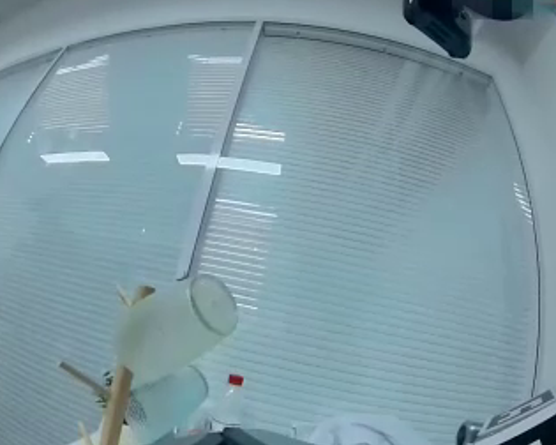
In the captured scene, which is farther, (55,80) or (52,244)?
(55,80)

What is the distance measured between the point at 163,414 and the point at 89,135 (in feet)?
3.378

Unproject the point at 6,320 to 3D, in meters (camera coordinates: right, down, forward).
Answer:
(-0.888, 0.268, 0.560)

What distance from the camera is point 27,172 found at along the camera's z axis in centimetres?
80.4

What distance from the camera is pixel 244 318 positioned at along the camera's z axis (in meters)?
0.625

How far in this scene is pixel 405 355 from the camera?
1.973ft

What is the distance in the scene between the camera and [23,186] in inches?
30.54

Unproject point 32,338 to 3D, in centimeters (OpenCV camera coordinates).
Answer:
(-74.4, 31.3, 54.7)

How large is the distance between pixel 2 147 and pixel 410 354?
1.771 meters

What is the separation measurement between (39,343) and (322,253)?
0.878 metres

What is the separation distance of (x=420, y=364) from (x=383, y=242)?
0.334 m

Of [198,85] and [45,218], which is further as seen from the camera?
[198,85]

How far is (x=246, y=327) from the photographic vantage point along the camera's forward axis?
0.615m

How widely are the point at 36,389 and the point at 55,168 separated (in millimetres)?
782

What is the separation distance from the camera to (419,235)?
74.2 centimetres

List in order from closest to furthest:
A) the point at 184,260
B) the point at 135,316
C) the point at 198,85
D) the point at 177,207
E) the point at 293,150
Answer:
the point at 135,316 → the point at 184,260 → the point at 177,207 → the point at 293,150 → the point at 198,85

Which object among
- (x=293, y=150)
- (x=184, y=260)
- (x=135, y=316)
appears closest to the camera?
(x=135, y=316)

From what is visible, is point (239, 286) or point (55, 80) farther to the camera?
point (55, 80)

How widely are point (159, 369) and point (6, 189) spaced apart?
1.179 metres

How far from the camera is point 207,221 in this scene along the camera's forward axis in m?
0.726

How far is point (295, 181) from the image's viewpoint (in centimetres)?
79.5

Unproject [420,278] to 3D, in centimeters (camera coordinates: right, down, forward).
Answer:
(39.1, 13.4, 68.9)

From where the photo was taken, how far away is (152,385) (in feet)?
0.757
